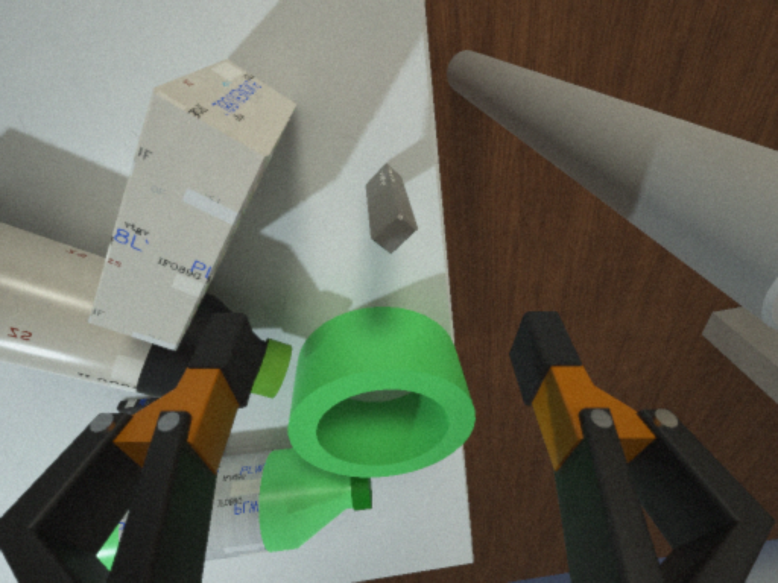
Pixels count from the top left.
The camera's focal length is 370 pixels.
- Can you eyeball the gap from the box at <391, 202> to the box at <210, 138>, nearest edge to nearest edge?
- about 0.041 meters
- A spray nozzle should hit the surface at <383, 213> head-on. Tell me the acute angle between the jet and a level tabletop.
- about 1 degree
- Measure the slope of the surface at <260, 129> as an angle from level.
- about 90 degrees
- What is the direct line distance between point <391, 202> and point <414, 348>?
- about 0.088 meters
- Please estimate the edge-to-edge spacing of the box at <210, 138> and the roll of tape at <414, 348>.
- about 0.067 meters
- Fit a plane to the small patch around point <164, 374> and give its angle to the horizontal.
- about 15 degrees
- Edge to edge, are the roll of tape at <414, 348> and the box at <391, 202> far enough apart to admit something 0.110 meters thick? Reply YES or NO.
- NO
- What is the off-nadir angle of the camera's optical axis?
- about 38 degrees
